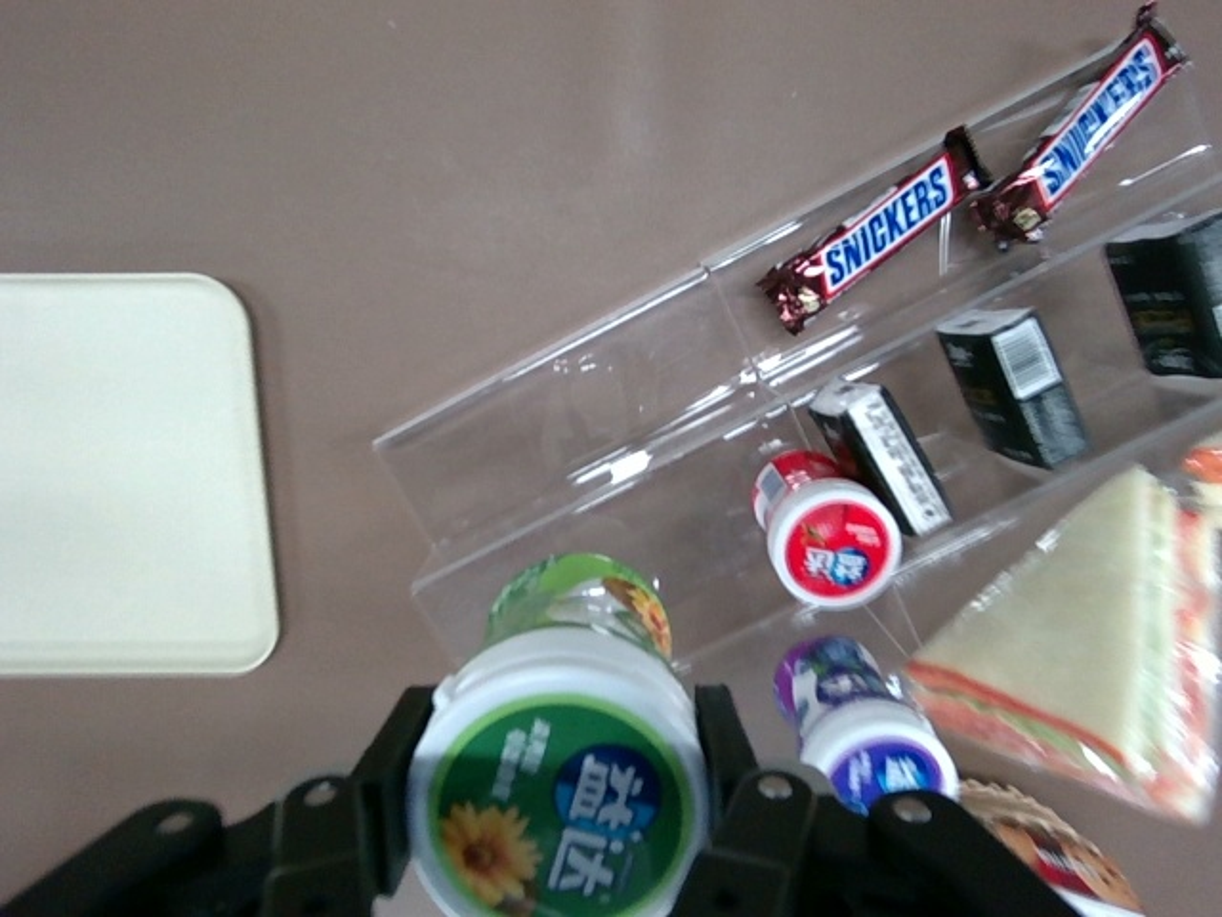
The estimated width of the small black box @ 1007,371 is 4.7 cm.
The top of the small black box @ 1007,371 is 14.0 cm above the table.
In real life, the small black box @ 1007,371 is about 7.9 cm long.
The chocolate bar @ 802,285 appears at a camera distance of 42.7 cm.
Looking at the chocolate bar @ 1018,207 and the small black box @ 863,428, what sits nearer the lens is the small black box.
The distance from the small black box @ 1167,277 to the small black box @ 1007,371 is 8.8 cm.
